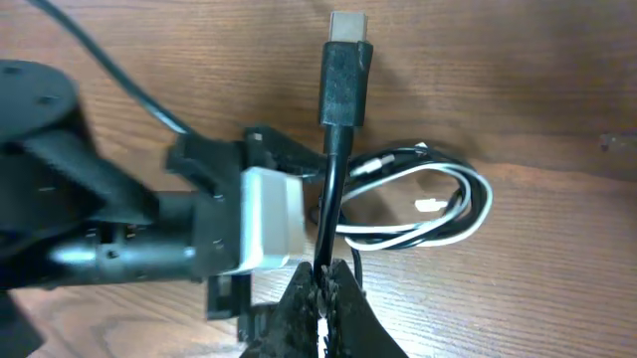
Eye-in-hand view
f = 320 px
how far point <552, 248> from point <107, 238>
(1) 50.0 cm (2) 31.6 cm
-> 2
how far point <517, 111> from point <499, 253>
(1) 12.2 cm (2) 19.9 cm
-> 1
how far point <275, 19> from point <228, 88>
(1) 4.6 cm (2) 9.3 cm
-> 2
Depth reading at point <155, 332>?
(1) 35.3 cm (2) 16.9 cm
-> 1
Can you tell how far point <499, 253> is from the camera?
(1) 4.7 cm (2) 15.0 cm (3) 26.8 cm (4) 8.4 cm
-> 3
